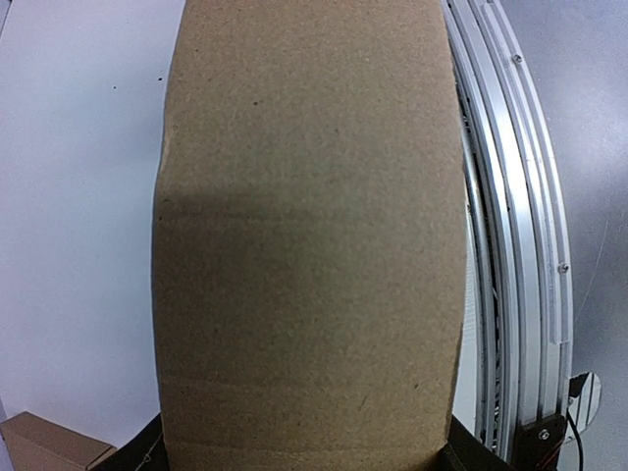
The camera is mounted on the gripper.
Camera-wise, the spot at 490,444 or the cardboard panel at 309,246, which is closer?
The cardboard panel at 309,246.
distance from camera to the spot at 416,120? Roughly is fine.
0.06 metres.
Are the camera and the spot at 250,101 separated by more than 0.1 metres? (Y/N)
N.
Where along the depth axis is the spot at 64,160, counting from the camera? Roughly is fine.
0.35 metres.
